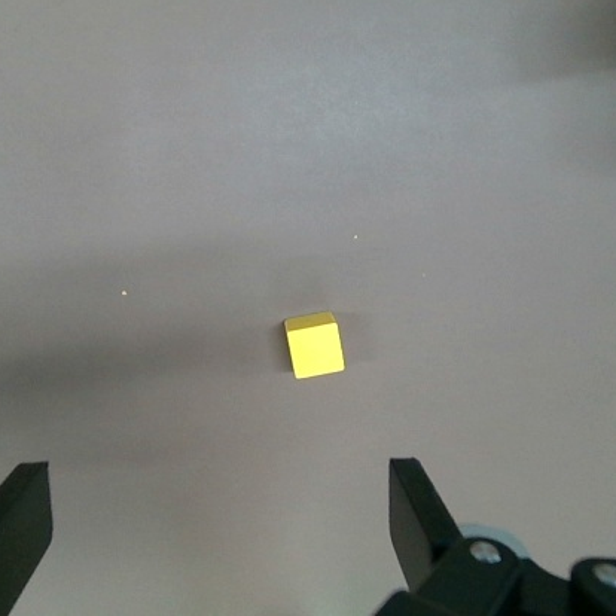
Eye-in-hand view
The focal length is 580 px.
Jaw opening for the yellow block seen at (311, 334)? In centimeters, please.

approx. 4.9 centimeters

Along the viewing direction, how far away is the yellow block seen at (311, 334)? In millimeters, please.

approx. 559 millimeters

